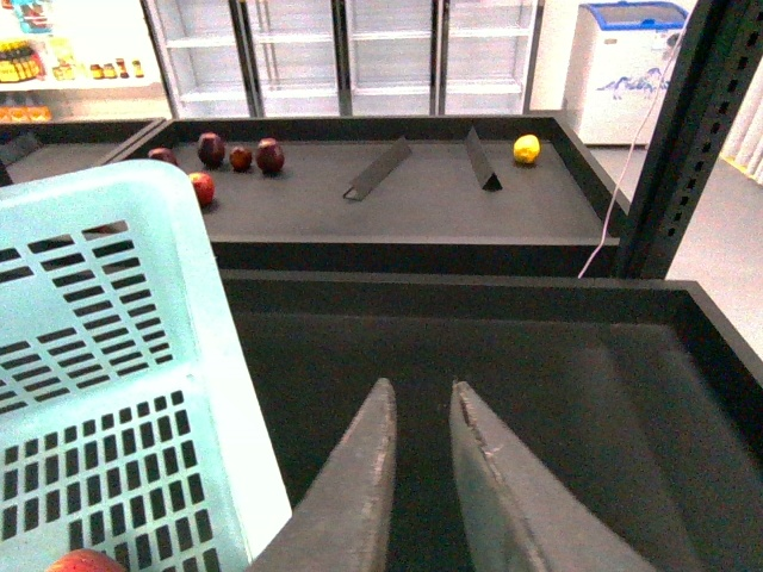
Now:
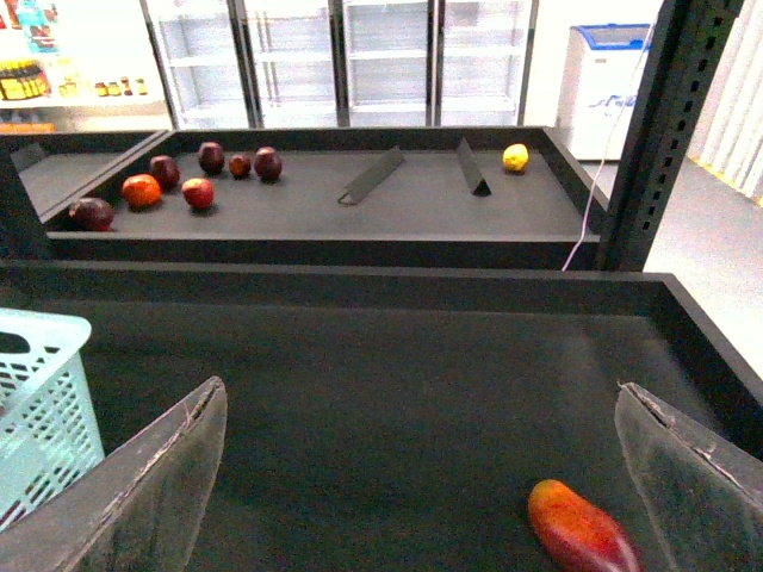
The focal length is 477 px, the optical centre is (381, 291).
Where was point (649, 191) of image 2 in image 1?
[676, 196]
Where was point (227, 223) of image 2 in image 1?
[228, 221]
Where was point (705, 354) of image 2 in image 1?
[734, 371]
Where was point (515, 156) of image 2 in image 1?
[526, 148]
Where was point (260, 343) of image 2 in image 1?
[266, 355]
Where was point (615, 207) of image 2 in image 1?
[638, 211]
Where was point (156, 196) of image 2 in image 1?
hidden
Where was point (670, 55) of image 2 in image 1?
[706, 51]
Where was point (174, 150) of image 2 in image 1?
[172, 141]
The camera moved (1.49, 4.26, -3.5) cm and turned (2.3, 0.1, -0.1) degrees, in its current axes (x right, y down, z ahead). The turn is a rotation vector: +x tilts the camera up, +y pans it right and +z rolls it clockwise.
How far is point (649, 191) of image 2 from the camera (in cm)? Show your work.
In image 1: (676, 196)
Lens distortion: small
With the camera's turn undone = (676, 196) rotated by (-2.3, -0.1, 0.1) degrees = (673, 216)
Parallax in y = 216 - 191 = 25 px
Pixels from centre = 216 - 291 = -75 px
Depth = (focal length * move down - pixels from centre * move ahead) / parallax = (477 * 4.26 - (-75) * (-3.5)) / 25 = (2032.02 - 262.5) / 25 = 1769.52 / 25 = 70.8 cm
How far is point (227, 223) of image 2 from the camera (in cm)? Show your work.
In image 1: (228, 221)
Lens distortion: small
With the camera's turn undone = (228, 221) rotated by (-2.3, -0.1, 0.1) degrees = (228, 240)
Parallax in y = 240 - 223 = 17 px
Pixels from centre = 240 - 291 = -51 px
Depth = (focal length * move down - pixels from centre * move ahead) / parallax = (477 * 4.26 - (-51) * (-3.5)) / 17 = (2032.02 - 178.5) / 17 = 1853.52 / 17 = 109.0 cm
